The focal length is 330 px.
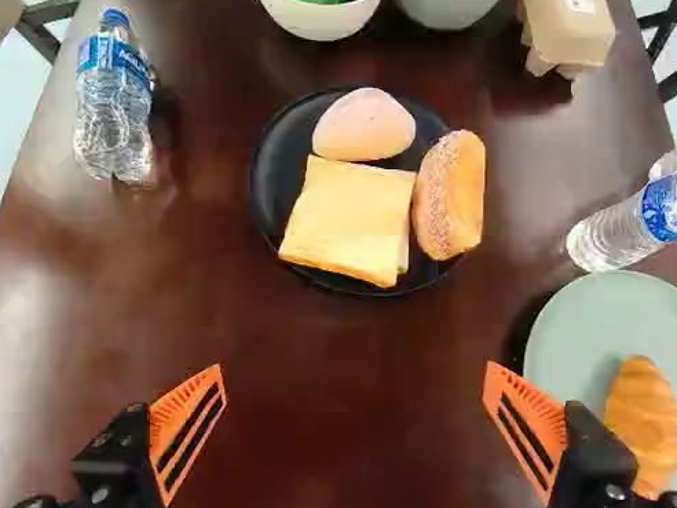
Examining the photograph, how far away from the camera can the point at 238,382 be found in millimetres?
291

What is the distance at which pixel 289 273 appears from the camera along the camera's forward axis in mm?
333

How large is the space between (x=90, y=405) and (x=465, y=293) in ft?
1.199

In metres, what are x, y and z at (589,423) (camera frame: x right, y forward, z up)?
(0.092, 0.108, -0.061)

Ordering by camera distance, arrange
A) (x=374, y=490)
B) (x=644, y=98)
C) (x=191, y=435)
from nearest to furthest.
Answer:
(x=191, y=435)
(x=374, y=490)
(x=644, y=98)

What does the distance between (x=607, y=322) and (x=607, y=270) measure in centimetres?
5.6

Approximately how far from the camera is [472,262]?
0.352 m

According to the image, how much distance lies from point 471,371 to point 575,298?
139 mm

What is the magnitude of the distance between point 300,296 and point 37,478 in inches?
10.31

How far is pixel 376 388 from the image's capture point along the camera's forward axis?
11.65 inches

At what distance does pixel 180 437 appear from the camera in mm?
128

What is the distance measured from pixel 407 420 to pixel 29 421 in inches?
12.90

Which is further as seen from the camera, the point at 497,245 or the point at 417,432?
the point at 497,245

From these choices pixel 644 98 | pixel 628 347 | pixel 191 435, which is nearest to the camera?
pixel 191 435

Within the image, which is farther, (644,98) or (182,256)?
(644,98)

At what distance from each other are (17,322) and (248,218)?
0.227m

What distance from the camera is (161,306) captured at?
0.313 metres

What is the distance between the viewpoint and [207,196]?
360mm

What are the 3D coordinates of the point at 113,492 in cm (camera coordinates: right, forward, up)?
(-7.1, 9.7, -7.5)

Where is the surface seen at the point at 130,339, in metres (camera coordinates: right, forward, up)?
(-0.190, 0.300, -0.079)

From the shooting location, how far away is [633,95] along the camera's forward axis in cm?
46.1

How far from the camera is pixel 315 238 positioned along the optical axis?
30.6 centimetres

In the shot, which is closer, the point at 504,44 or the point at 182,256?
the point at 182,256
